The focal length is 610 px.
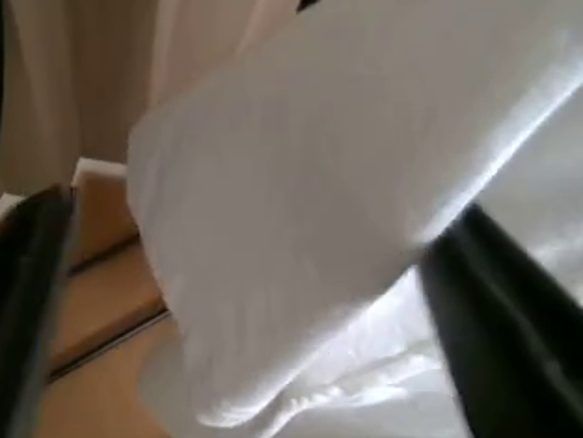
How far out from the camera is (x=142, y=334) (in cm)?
116.1

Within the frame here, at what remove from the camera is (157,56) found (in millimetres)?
953

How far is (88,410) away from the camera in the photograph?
1.078 meters

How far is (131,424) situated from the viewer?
108.9 centimetres

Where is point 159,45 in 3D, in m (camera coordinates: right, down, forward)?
(-0.208, -0.273, 0.932)

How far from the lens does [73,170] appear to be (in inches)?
44.46

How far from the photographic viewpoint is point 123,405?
1099 mm

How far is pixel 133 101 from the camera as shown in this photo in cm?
103.7

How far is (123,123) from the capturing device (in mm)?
1081

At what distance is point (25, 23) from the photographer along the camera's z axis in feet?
2.276
